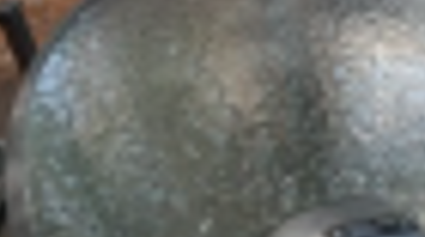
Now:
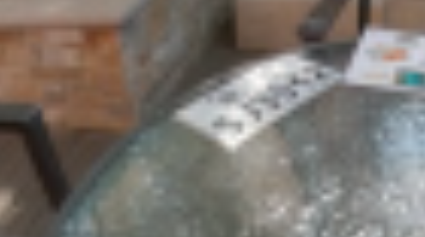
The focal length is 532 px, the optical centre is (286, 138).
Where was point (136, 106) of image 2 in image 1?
hidden
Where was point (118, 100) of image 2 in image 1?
hidden
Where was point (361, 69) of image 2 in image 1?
out of view
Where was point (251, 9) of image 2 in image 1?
out of view
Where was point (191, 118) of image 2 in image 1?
out of view
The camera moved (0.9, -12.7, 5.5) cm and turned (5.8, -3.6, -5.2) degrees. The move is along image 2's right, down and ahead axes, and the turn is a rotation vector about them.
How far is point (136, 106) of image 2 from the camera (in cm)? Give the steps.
In image 1: hidden, so can't triangulate
Depth by eye ≈ 181.3 cm
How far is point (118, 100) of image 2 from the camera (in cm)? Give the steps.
In image 1: hidden, so can't triangulate
Depth by eye ≈ 176.1 cm
